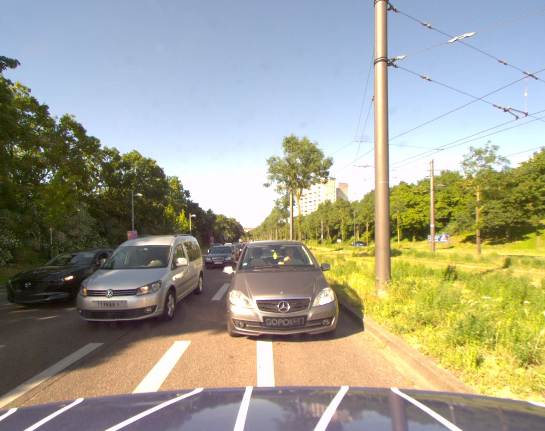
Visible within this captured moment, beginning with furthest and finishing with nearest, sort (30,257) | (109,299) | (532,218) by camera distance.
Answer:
(532,218)
(30,257)
(109,299)

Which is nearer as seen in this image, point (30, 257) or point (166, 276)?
point (166, 276)

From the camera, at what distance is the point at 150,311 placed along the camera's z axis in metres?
4.84

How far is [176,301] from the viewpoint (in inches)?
235

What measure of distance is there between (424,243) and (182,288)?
50.6 meters

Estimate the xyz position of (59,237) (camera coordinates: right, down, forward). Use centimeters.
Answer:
(-1597, 162, 1969)

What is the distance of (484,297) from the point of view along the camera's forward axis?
634 centimetres

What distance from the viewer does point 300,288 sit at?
14.4 feet

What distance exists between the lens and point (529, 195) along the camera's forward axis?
34324 millimetres

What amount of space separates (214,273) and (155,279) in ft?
32.7

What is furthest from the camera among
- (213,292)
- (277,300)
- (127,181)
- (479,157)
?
(127,181)

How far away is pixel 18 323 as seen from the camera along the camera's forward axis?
580 centimetres

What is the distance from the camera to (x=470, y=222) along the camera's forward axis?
38095mm

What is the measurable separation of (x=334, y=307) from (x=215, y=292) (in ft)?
19.7

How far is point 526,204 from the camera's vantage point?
1688 inches

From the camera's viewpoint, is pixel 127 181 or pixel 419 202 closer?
pixel 127 181

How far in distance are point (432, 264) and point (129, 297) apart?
1767 cm

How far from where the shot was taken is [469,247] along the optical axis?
3912 cm

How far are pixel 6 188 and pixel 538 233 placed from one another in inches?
2091

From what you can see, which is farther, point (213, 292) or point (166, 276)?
point (213, 292)

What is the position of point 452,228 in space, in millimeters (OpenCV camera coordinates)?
(28095, 2344, 47390)

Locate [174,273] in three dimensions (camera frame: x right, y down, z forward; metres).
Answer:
(-2.22, 1.29, 6.05)

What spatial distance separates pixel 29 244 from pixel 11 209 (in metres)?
2.65
